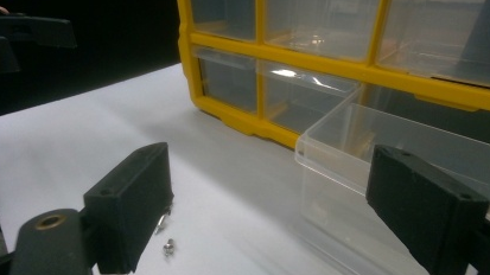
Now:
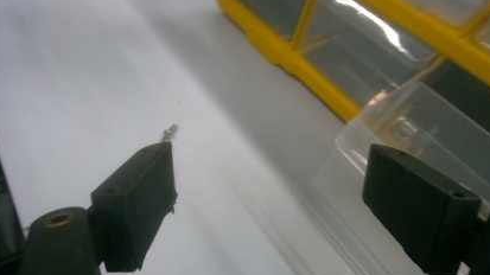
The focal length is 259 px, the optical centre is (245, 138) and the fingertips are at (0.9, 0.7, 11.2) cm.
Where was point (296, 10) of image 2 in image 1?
[252, 90]
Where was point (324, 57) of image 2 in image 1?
[289, 118]
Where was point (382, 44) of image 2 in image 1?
[318, 89]
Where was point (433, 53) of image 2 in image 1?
[356, 83]
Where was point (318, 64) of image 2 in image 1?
[285, 124]
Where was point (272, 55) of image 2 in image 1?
[245, 127]
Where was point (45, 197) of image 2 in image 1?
out of view
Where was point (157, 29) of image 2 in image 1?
[147, 133]
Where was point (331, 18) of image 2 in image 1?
[284, 86]
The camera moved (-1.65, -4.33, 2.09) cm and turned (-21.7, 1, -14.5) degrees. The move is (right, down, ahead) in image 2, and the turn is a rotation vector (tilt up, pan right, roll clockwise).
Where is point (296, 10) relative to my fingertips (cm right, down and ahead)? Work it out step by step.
Match in image 1: (252, 90)
Lens distortion: small
With the camera's turn undone = (252, 90) rotated by (21.7, -1, 14.5) degrees = (276, -20)
Shift in y = -20 - 10 = -30 px
Pixels from centre = -20 - 138 = -158 px
Depth = (focal length * move down - pixels from centre * move ahead) / shift = (259 * (-4.33) - (-158) * 2.09) / (-30) = (-1121.47 - (-330.22)) / (-30) = -791.25 / (-30) = 26.4 cm
Right of the camera ~ 5.2 cm
Down from the camera ~ -13.3 cm
Offset = (right, down, depth) - fingertips = (5.2, -13.3, 26.4) - (0.9, 0.7, 11.2) = (4.3, -14.0, 15.2) cm
Between the fingers? no
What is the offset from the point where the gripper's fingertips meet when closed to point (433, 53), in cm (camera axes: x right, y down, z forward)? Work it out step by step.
Match in image 1: (356, 83)
Lens distortion: small
With the camera's turn undone = (356, 83) rotated by (21.7, -1, 14.5) degrees = (392, 4)
Shift in y = 4 - 53 = -49 px
Pixels from centre = 4 - 138 = -134 px
Depth = (focal length * move down - pixels from centre * move ahead) / shift = (259 * (-4.33) - (-134) * 2.09) / (-49) = (-1121.47 - (-280.06)) / (-49) = -841.41 / (-49) = 17.2 cm
Right of the camera ~ 12.7 cm
Down from the camera ~ -5.7 cm
Offset = (right, down, depth) - fingertips = (12.7, -5.7, 17.2) - (0.9, 0.7, 11.2) = (11.8, -6.4, 6.0) cm
Between the fingers? no
